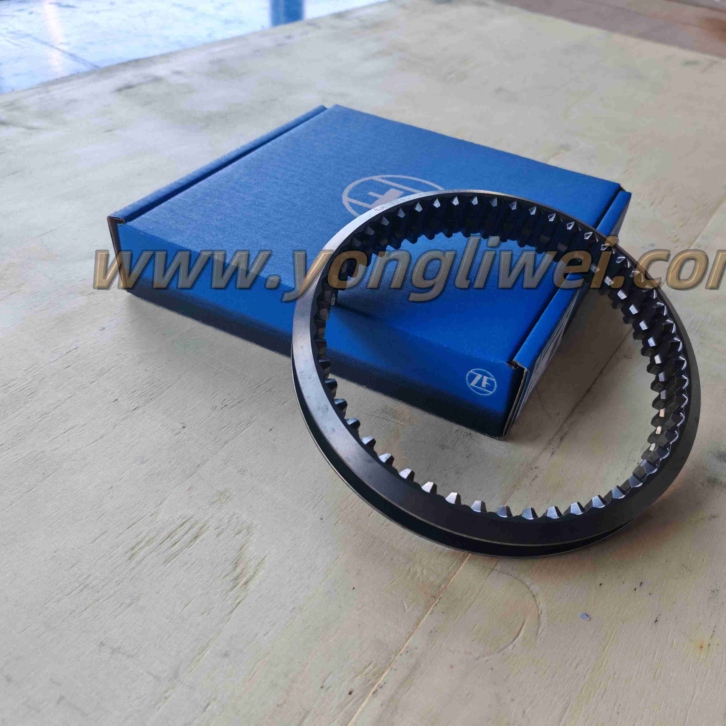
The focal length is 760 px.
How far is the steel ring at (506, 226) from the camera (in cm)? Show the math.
Opposite edges: (293, 377), (699, 377)
Actual size ≈ 16.7 cm
Apparent size = 699 - 293 = 406 px
Depth = focal length · actual size / apparent size = 760 · 16.7 / 406 = 31.3 cm
